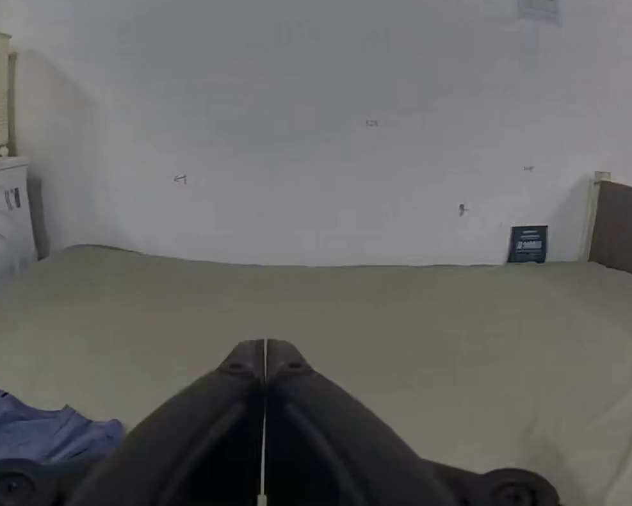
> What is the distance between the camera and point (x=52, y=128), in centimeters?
108.1
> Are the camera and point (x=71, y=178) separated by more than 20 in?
Yes.
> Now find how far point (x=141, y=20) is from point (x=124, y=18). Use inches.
2.9
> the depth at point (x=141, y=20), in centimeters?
97.5
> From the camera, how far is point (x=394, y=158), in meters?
1.154
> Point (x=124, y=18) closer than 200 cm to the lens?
Yes.
